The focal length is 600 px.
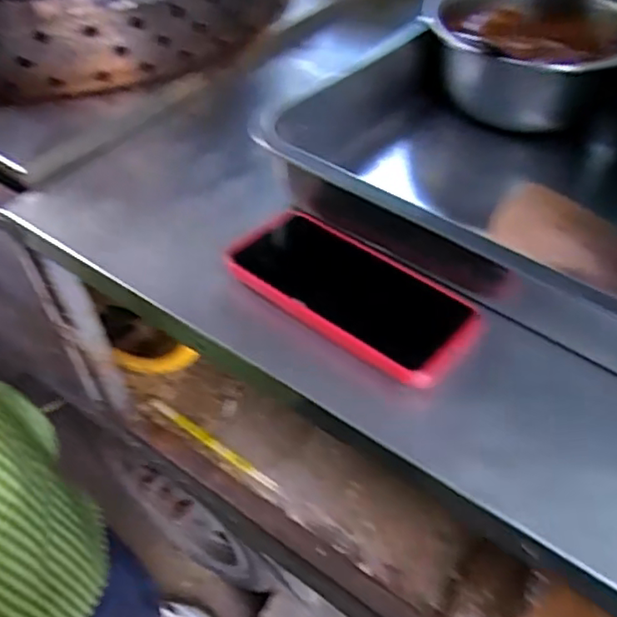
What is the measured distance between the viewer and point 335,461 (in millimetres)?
644

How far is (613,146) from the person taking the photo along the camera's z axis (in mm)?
546

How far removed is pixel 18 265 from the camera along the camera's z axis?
0.52 meters

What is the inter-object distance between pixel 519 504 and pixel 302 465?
37.0cm

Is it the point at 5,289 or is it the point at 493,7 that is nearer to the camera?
the point at 493,7

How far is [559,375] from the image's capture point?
1.163 ft

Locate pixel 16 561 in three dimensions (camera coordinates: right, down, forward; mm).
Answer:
(-233, 202, 480)

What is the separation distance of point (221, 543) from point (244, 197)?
73.9 centimetres

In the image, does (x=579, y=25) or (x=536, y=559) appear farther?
(x=579, y=25)

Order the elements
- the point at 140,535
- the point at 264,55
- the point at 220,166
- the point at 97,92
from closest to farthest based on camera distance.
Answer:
the point at 220,166 → the point at 97,92 → the point at 264,55 → the point at 140,535

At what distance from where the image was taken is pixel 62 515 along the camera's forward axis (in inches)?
21.51

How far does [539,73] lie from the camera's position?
0.44 meters

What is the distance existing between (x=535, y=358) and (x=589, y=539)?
0.367 feet

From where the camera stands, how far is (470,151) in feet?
1.77

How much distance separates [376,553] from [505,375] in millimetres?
309

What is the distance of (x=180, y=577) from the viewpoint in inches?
42.35

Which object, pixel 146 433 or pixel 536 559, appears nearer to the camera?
pixel 536 559

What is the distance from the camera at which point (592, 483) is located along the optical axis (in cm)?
30.8

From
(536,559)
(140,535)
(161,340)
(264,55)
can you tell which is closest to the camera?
(536,559)

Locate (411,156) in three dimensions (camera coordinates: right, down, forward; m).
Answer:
(0.093, -0.137, 0.538)

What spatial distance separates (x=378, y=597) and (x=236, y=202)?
0.38 meters

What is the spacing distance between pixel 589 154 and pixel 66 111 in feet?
1.56

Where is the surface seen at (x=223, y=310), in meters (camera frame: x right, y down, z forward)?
(-0.056, 0.002, 0.401)
